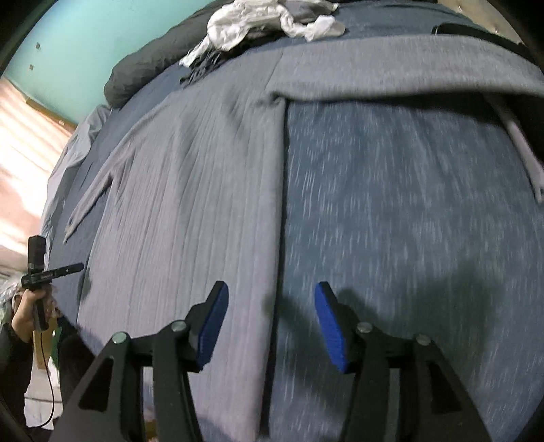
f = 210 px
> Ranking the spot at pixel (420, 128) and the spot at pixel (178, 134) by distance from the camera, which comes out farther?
spot at pixel (178, 134)
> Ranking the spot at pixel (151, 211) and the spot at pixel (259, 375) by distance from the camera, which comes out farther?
spot at pixel (151, 211)
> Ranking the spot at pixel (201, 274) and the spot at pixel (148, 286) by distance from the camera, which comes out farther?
spot at pixel (148, 286)
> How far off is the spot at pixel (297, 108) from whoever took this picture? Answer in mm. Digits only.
243
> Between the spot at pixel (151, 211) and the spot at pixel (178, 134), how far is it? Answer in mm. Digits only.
161
